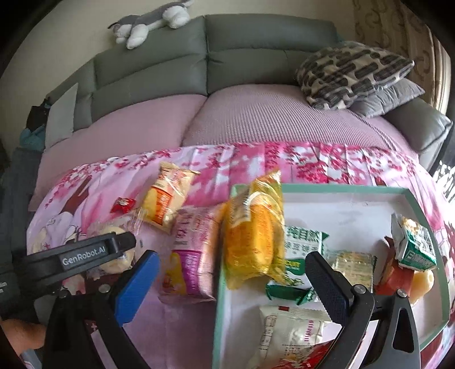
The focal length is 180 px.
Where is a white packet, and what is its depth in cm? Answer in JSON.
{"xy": [289, 334], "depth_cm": 10.1}
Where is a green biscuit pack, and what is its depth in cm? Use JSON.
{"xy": [301, 247], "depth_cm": 14.7}
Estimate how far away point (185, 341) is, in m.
0.12
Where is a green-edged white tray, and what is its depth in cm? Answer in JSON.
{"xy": [341, 188], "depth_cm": 19.6}
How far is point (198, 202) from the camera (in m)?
0.23
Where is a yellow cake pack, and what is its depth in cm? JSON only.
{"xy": [256, 235], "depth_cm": 13.3}
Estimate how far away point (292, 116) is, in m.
0.38
